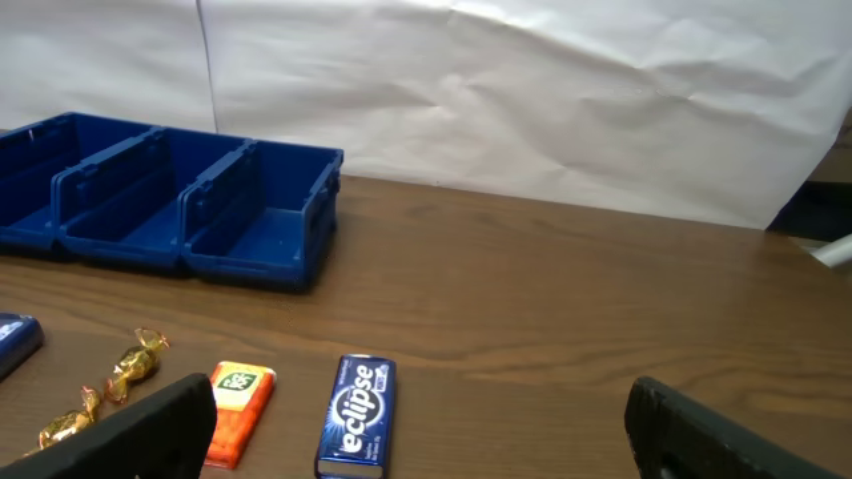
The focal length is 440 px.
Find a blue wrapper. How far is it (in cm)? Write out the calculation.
Pixel: (353, 450)
Endpoints: (326, 415), (391, 423)
Apparent size = √((391 - 326)² + (423 - 415)²) = 65 px
Real size ≈ 3.8 cm
Distance from the camera = focal length · real size / apparent size = 440 · 3.8 / 65 = 25.7 cm
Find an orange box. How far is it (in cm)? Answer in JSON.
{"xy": [237, 407], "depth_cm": 9.4}
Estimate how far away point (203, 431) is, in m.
0.080
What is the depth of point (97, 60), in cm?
54.4
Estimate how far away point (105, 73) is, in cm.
55.2
